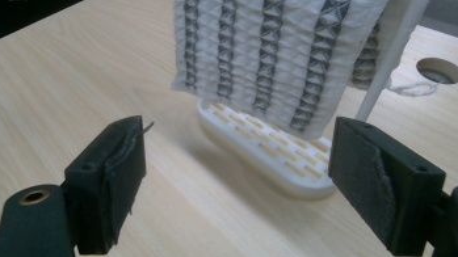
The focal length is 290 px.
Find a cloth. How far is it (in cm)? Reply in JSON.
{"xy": [277, 15], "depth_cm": 16.5}
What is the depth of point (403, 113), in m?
0.31
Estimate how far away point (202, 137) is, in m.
0.31
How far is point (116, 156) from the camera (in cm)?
7.4
